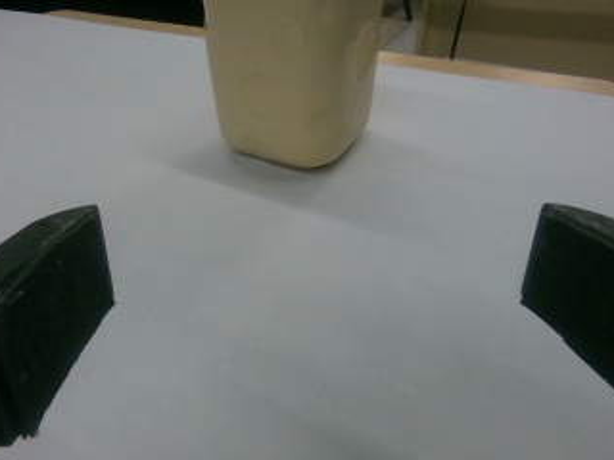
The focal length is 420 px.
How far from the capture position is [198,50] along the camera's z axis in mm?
435

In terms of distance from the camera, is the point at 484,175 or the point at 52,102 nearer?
the point at 484,175

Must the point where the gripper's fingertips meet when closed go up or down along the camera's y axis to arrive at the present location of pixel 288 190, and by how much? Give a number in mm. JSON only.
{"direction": "up", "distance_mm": 29}

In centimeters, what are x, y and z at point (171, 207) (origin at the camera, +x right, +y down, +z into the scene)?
(-7.5, -1.2, 22.7)

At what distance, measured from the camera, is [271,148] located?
25.1cm

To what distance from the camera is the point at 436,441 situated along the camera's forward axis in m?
0.13

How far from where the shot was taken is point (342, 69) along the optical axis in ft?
0.71

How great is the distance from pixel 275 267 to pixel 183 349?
56 millimetres

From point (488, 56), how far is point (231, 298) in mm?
1538

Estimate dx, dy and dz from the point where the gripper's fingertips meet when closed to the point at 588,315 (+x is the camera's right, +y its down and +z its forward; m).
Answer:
(0.049, 0.009, -0.033)

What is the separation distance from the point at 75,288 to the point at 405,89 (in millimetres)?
330

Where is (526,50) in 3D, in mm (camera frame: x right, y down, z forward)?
(707, -579, 1372)

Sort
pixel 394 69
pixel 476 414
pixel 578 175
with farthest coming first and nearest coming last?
pixel 394 69, pixel 578 175, pixel 476 414

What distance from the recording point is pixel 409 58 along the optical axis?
469 millimetres

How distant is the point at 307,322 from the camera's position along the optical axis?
0.556 feet

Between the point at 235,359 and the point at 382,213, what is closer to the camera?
the point at 235,359

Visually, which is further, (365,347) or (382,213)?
(382,213)

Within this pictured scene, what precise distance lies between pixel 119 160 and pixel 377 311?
19.5cm

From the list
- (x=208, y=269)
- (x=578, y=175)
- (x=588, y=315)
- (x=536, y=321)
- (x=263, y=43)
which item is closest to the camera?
(x=588, y=315)

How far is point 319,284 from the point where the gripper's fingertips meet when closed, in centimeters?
7.5

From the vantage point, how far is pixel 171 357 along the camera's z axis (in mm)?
158

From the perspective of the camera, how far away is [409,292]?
0.595 feet

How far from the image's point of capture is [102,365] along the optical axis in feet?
0.51

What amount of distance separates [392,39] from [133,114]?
2.79m

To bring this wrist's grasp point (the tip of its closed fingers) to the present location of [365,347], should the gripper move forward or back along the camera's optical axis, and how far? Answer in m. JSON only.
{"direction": "forward", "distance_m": 0.048}

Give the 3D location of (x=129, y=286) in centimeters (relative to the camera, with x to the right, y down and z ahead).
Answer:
(-8.0, 2.6, 18.4)
